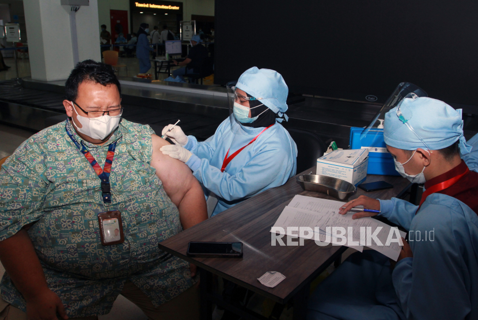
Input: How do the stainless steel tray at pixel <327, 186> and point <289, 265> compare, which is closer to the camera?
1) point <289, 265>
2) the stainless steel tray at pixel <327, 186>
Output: 1
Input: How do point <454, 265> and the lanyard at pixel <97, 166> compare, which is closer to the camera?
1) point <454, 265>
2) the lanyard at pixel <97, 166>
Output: 1
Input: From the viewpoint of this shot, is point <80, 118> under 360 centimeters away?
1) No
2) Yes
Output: 2
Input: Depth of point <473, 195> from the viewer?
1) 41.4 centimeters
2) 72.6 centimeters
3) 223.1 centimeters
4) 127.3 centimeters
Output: 4
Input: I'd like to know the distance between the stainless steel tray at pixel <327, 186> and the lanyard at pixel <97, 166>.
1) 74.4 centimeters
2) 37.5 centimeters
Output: 1
